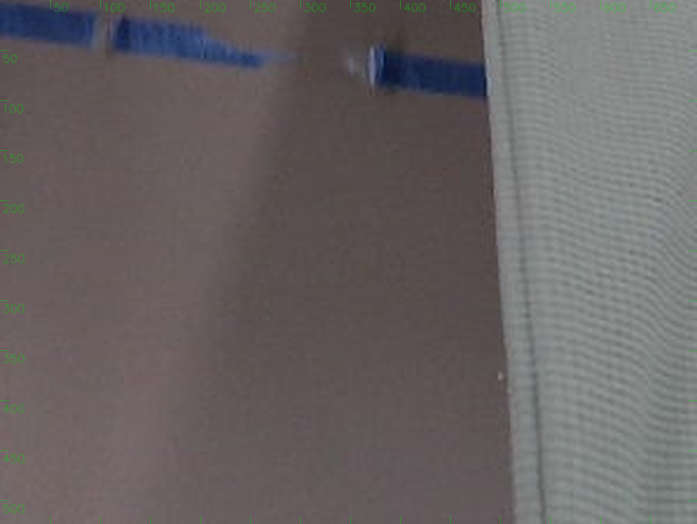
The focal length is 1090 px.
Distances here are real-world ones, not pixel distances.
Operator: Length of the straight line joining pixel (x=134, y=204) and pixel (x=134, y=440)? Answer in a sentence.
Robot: I get 66 millimetres.
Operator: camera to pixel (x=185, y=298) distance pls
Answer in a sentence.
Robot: The depth is 314 millimetres.
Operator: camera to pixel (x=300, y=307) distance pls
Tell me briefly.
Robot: About 316 millimetres.
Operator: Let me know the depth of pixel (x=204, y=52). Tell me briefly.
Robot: 312 millimetres, roughly.
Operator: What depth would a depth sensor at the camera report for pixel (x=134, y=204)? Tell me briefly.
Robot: Estimated at 318 millimetres.
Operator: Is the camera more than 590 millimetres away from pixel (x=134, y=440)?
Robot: no
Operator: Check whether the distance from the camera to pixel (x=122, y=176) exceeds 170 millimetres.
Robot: yes
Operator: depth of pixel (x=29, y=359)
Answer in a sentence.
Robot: The depth is 314 millimetres.
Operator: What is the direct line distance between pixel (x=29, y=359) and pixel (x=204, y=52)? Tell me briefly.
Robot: approx 97 millimetres
